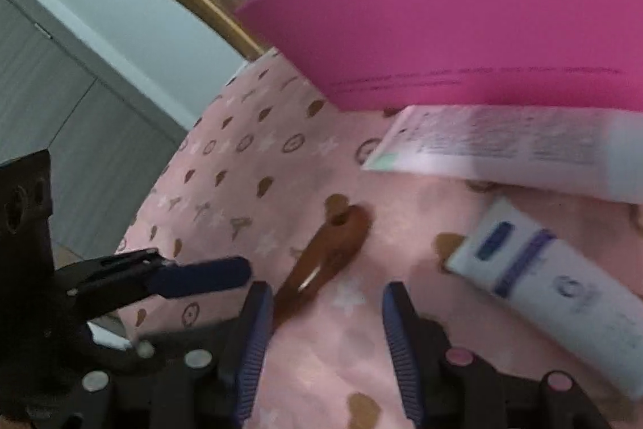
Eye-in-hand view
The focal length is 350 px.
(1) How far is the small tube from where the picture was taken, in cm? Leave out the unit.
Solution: 8.3
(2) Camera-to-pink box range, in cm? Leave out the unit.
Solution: 9.1
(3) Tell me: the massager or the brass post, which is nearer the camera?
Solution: massager
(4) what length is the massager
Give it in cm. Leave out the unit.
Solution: 6.8
